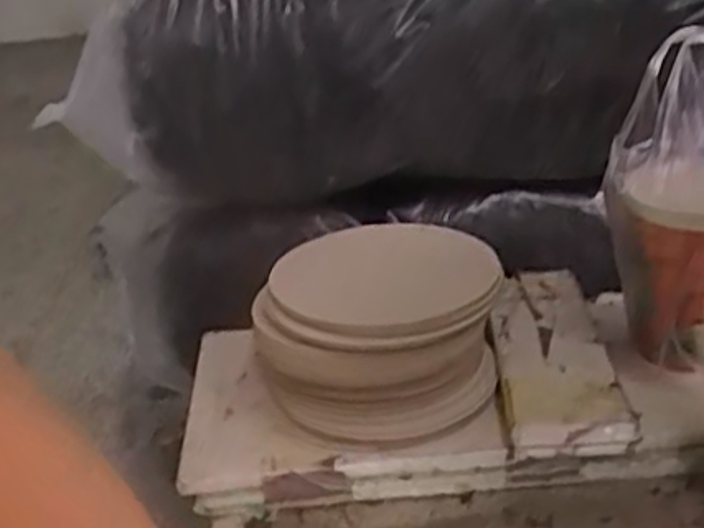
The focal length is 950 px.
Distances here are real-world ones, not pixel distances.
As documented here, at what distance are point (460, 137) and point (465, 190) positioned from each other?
4.0 cm

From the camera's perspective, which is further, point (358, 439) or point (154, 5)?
point (154, 5)

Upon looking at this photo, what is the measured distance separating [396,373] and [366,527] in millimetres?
91

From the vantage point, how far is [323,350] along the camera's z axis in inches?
21.78

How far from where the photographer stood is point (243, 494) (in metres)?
0.563

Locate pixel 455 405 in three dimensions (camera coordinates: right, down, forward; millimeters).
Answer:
(63, 85, 577)

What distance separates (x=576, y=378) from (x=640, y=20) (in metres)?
0.224

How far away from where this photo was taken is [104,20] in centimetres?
63.0

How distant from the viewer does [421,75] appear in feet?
2.060

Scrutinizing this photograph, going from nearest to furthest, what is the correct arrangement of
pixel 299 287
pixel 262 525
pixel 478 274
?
1. pixel 262 525
2. pixel 478 274
3. pixel 299 287

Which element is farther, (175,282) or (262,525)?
(175,282)

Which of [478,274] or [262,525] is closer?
[262,525]

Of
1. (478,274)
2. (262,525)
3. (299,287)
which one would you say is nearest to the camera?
(262,525)

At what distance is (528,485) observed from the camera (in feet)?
1.845

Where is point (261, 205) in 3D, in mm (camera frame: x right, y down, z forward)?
(-66, -43, 688)

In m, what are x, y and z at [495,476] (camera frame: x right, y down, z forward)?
(0.085, 0.125, 0.563)

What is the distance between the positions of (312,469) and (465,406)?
0.333 ft

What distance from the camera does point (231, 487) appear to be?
56.4 cm

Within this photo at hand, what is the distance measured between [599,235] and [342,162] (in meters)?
0.231

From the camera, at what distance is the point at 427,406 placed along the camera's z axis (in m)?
0.568

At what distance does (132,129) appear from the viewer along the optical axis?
0.662m

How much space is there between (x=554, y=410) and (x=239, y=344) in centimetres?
23.6

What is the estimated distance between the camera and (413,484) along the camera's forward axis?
0.564 meters
